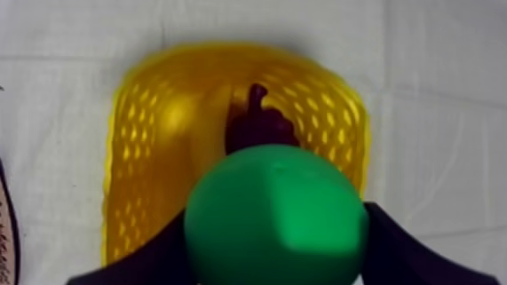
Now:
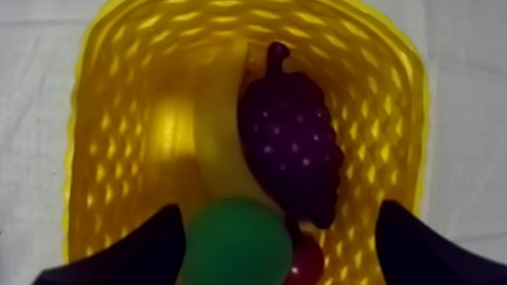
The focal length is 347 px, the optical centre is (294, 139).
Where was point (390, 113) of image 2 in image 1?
[342, 143]
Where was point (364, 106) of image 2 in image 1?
[324, 135]
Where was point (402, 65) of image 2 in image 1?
[351, 109]
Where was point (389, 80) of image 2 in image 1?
[342, 118]
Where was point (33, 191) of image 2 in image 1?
[55, 200]
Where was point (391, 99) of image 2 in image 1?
[343, 133]
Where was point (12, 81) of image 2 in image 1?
[34, 107]
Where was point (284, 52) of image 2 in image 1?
[263, 93]
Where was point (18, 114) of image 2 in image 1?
[40, 135]
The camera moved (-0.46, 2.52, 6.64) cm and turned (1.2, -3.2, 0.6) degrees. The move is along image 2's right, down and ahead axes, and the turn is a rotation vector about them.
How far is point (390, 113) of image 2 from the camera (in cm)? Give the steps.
In image 1: (342, 143)
Lens distortion: small
With the camera's turn undone = (342, 143) rotated by (-1.2, 3.2, -0.6) degrees = (362, 150)
Shift in y = 150 - 113 = 37 px
Pixels from centre = 150 - 139 = 11 px
Depth = (focal length * move down - pixels from centre * move ahead) / shift = (347 * 2.52 - 11 * 6.64) / 37 = (874.44 - 73.04) / 37 = 801.4 / 37 = 21.7 cm
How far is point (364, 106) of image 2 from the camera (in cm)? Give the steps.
In image 1: (324, 135)
Lens distortion: small
With the camera's turn undone = (324, 135) rotated by (-1.2, 3.2, -0.6) degrees = (344, 142)
Shift in y = 142 - 106 = 36 px
Pixels from centre = 142 - 139 = 3 px
Depth = (focal length * move down - pixels from centre * move ahead) / shift = (347 * 2.52 - 3 * 6.64) / 36 = (874.44 - 19.92) / 36 = 854.52 / 36 = 23.7 cm
